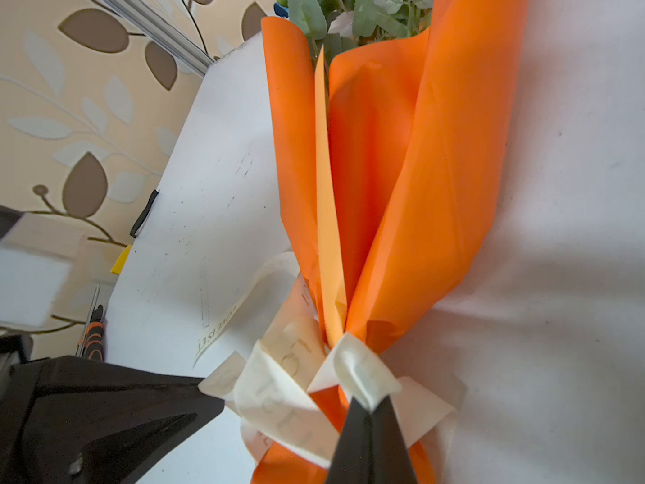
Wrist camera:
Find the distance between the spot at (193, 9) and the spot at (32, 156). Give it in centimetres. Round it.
36 cm.
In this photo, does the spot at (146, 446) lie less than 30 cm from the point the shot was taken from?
Yes.
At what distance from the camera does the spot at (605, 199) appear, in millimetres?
123 mm.
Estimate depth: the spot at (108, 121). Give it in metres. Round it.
0.64 m.
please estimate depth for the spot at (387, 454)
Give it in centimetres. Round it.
7 cm.
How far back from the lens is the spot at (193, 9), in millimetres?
598 mm.
